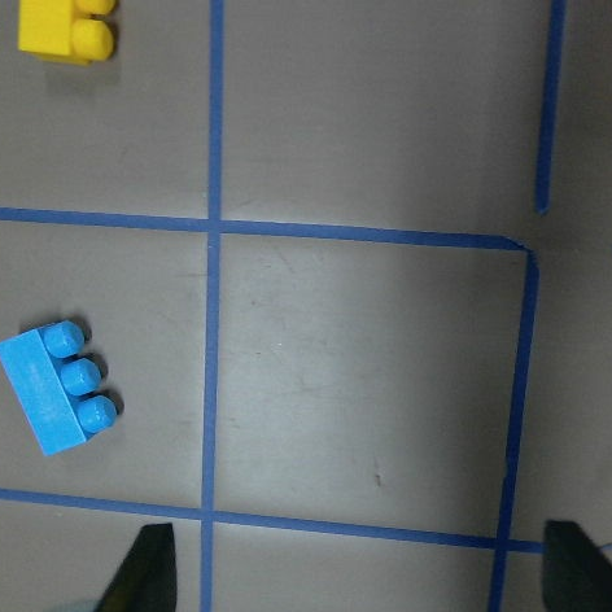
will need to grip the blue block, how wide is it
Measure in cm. 6.2 cm or so.
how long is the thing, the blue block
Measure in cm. I'd guess 9.3 cm.
